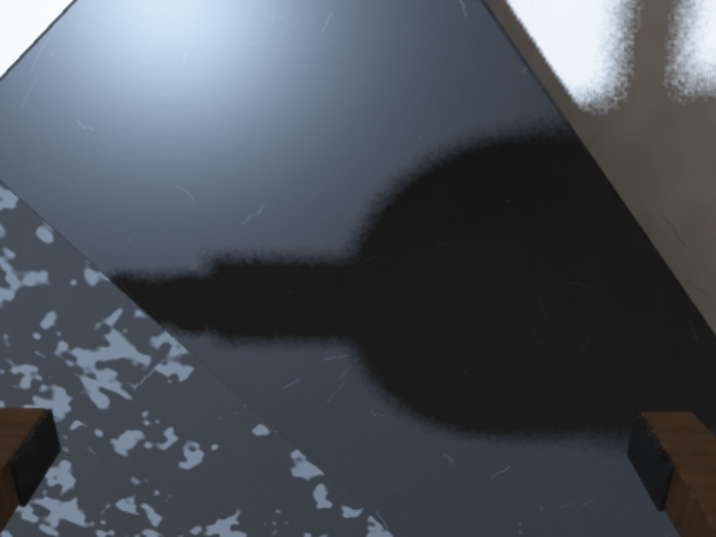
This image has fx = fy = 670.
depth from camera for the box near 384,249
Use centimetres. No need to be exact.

around 16 centimeters

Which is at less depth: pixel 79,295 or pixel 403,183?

pixel 403,183

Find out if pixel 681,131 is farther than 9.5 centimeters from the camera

yes

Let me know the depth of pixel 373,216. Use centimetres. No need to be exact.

around 15 centimeters

